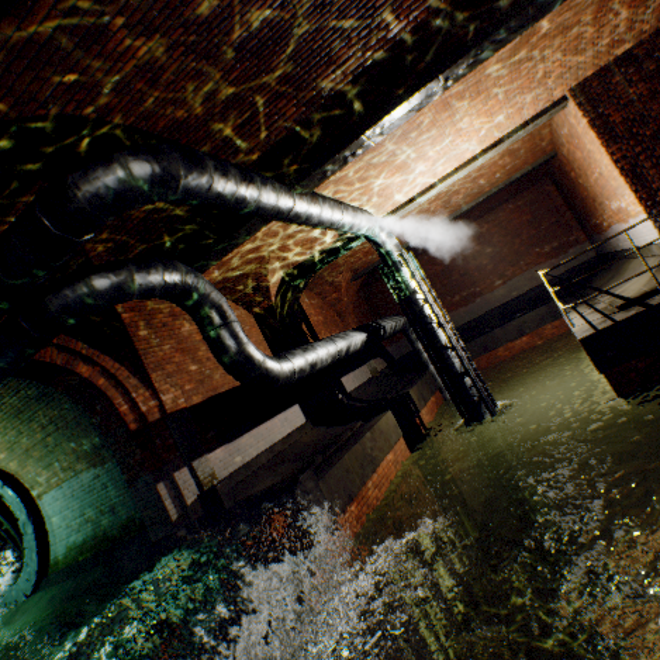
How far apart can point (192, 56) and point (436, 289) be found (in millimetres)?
17879

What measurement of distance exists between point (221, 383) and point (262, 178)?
18.3 feet

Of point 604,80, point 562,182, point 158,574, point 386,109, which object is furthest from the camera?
point 562,182

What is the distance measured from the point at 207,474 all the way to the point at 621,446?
12423 millimetres

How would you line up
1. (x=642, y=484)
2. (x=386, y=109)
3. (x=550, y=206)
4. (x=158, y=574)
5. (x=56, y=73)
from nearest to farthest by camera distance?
(x=56, y=73) → (x=386, y=109) → (x=158, y=574) → (x=642, y=484) → (x=550, y=206)

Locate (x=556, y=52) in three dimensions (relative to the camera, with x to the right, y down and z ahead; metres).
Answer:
(4.20, -5.14, 8.07)

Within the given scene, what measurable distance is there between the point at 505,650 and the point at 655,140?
10.5 meters

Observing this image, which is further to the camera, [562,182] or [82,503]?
[562,182]

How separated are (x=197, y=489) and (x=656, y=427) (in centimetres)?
812

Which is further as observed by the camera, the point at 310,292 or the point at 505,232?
the point at 505,232

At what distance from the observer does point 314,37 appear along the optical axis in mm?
4727

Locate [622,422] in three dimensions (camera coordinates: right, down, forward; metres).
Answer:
(9.40, 2.96, 14.44)

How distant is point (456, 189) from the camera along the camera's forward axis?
45.7 feet

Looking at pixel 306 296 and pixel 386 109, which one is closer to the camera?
pixel 386 109

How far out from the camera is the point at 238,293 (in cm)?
1207

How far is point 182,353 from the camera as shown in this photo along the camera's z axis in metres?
9.89

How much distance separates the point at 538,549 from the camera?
10.7m

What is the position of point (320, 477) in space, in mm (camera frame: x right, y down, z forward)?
(-164, 2582, 8025)

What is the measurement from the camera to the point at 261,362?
739 centimetres

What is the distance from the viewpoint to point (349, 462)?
886 cm

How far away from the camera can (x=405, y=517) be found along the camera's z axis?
9786mm

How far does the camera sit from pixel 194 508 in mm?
8227

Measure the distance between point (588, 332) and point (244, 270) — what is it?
25.0ft
